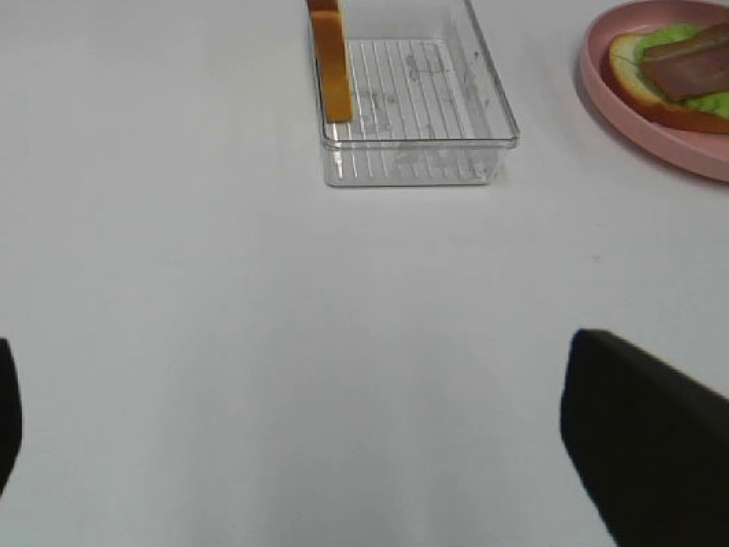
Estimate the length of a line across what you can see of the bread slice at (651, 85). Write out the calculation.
Actual size ≈ 9.8 cm
Endpoints: (610, 45), (699, 131)
Size in the image = √((699 - 610)² + (131 - 45)²) = 124 px
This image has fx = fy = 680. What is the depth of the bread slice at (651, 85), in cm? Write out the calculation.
Distance from the camera = focal length · actual size / size in the image = 680 · 9.8 / 124 = 53.7 cm
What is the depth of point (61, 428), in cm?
36.3
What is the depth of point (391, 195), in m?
0.480
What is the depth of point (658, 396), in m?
0.094
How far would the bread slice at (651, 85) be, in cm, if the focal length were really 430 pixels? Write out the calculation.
Distance from the camera = focal length · actual size / size in the image = 430 · 9.8 / 124 = 34.0 cm
